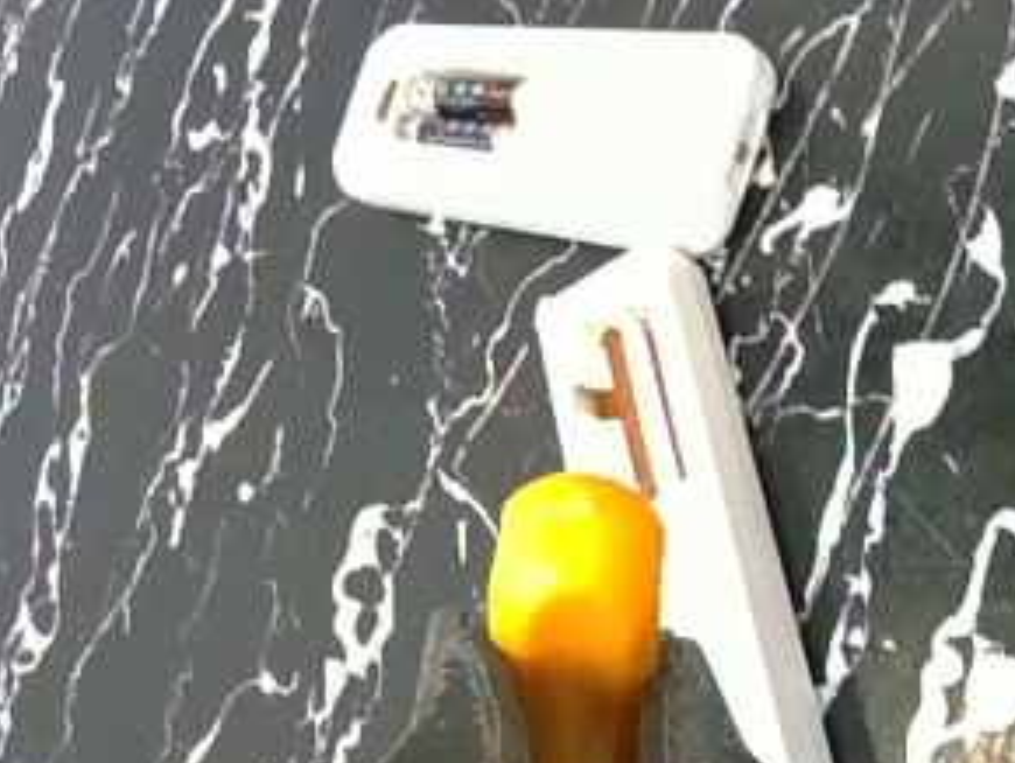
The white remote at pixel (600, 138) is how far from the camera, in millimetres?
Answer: Around 314 millimetres
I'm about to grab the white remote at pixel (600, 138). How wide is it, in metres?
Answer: Around 0.050 metres
